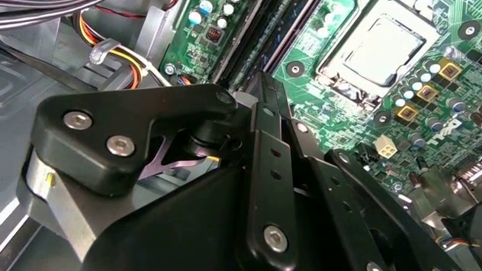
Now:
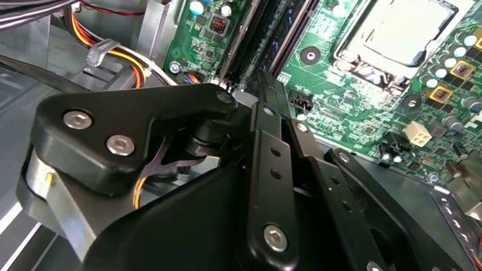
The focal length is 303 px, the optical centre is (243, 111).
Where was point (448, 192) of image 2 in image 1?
[410, 201]
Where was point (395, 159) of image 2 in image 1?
[364, 168]
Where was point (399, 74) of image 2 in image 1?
[372, 92]
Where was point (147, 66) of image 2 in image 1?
[144, 67]
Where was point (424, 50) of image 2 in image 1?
[395, 73]
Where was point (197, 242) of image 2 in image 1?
on the gripper
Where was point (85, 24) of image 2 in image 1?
[90, 23]
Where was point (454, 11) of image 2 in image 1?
[422, 42]
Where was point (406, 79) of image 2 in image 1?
[379, 97]
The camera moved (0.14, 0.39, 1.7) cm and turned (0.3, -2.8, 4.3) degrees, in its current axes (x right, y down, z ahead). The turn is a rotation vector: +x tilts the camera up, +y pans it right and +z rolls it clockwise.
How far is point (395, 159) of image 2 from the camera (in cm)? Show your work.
Match in image 1: (364, 168)
Lens distortion: small
With the camera's turn undone = (364, 168) rotated by (-0.3, 2.8, -4.3) degrees = (386, 161)
Shift in x = 386 − 395 = -9 px, too small to triangulate
Depth ≈ 20.9 cm
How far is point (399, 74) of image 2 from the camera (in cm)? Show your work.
Match in image 1: (372, 92)
Lens distortion: small
With the camera's turn undone = (372, 92) rotated by (-0.3, 2.8, -4.3) degrees = (388, 83)
Shift in x = 388 − 399 = -11 px
Pixels from centre = 388 − 243 = 145 px
Depth = (focal length × move right − pixels from centre × move ahead) / shift = (303 × 0.14 − 145 × 1.7) / (-11) = (42.42 − 246.5) / (-11) = -204.08 / (-11) = 18.6 cm
